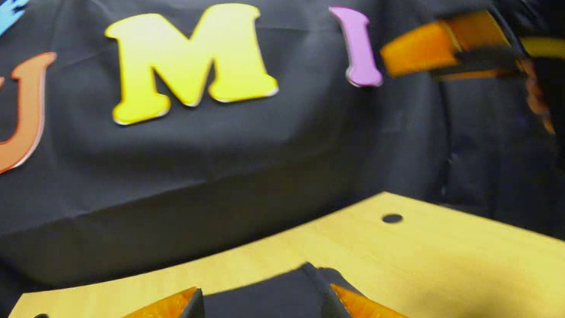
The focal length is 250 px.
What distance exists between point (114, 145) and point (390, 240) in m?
0.590

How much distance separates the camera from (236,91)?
49.8 centimetres

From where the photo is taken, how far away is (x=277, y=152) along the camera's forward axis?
545mm

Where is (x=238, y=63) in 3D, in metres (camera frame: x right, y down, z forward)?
(-0.090, -0.241, 0.497)

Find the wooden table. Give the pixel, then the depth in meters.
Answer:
(467, 273), 0.269 meters

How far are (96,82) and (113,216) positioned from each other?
31.6 centimetres

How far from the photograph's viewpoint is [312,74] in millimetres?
575

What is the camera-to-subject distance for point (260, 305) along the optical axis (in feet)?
0.976

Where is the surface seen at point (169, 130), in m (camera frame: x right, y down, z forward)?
(-0.220, -0.070, 0.443)

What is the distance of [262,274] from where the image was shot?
38.7 cm

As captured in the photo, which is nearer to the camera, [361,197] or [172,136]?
[172,136]

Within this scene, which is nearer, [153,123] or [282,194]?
[153,123]

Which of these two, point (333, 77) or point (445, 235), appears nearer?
point (445, 235)

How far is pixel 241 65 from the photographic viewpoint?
500 mm

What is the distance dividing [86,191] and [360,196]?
0.693 metres

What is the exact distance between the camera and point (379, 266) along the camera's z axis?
352mm

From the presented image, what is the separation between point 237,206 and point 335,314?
431mm

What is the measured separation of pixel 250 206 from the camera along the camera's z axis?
52.6cm
